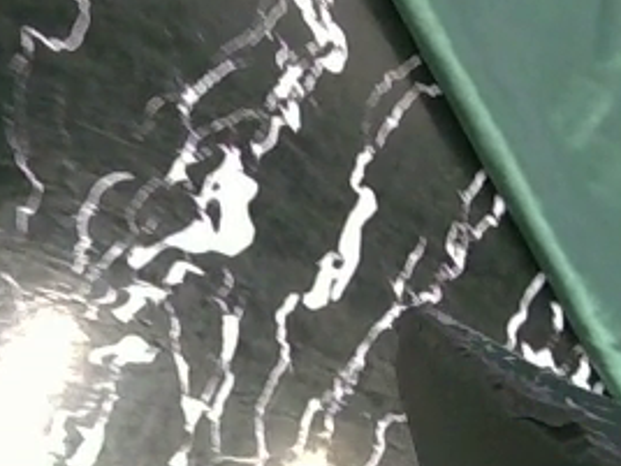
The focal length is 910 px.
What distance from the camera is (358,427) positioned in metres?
0.376

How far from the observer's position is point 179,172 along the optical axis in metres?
0.331

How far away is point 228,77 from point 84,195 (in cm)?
7.0

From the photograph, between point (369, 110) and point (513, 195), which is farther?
point (513, 195)

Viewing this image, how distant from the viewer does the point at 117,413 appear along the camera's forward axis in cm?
32.7

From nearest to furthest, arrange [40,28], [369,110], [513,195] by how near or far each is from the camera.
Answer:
[40,28]
[369,110]
[513,195]

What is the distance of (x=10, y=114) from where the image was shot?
300mm

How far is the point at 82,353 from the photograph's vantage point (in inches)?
12.57

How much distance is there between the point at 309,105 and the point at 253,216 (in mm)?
48

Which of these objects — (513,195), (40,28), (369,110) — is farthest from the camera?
(513,195)

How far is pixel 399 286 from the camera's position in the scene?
380 mm

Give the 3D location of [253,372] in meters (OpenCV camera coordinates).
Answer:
(-0.023, 0.053, 0.352)

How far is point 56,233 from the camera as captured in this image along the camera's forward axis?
311 mm

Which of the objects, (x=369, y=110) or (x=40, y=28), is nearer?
(x=40, y=28)

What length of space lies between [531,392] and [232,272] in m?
0.239

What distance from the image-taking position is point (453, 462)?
131mm

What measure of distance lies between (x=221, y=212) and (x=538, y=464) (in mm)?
244

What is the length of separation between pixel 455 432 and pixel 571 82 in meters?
0.309

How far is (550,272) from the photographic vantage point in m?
0.411

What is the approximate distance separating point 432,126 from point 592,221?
9.2 centimetres

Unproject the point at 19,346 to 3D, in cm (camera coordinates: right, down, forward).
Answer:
(-10.2, 4.0, 30.8)

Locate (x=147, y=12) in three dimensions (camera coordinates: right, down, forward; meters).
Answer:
(-0.059, -0.080, 0.321)
